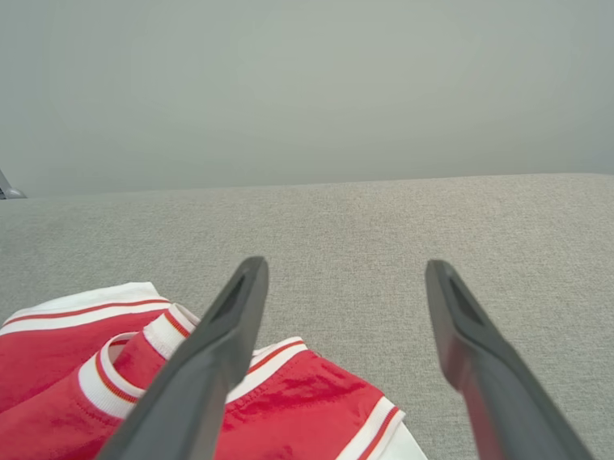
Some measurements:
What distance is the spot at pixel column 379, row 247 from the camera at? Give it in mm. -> 353 millimetres
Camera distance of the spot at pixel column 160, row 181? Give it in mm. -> 768 millimetres
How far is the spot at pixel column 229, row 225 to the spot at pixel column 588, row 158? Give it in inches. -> 23.7 inches
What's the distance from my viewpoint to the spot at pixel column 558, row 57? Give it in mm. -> 543 millimetres
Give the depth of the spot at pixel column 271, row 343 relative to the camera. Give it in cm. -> 27.8 centimetres
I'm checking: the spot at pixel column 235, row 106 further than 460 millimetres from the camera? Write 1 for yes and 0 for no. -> 1
